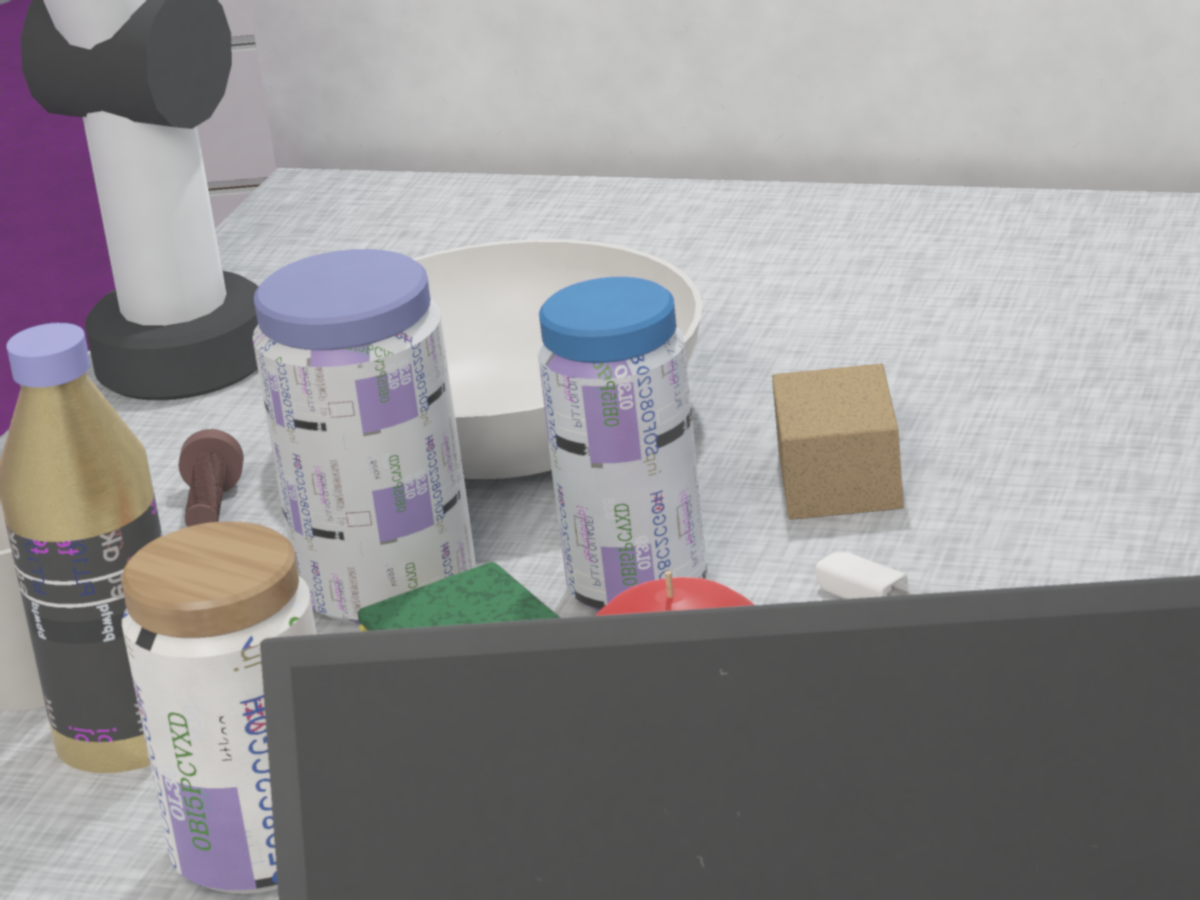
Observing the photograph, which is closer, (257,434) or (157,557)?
(157,557)

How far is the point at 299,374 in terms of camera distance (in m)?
1.263

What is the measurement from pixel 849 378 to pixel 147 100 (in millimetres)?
367

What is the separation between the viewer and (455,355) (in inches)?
59.82

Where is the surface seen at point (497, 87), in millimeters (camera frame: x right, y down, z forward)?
(-60, -211, 1770)

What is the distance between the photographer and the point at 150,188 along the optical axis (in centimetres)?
150.9

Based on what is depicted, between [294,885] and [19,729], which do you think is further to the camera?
[19,729]

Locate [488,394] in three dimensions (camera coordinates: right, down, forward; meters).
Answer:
(-0.055, -0.027, 1.503)

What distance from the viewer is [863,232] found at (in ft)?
5.388

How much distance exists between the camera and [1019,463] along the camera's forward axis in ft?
4.561

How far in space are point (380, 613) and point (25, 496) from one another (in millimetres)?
170

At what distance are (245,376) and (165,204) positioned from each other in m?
0.100

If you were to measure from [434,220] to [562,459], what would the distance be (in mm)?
470

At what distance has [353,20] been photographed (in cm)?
177.9

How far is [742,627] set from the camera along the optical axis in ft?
2.986

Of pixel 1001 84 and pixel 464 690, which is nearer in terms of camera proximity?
pixel 464 690

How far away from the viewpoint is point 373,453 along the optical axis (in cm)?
127.7

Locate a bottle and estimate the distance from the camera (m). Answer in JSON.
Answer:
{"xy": [76, 544], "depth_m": 1.187}
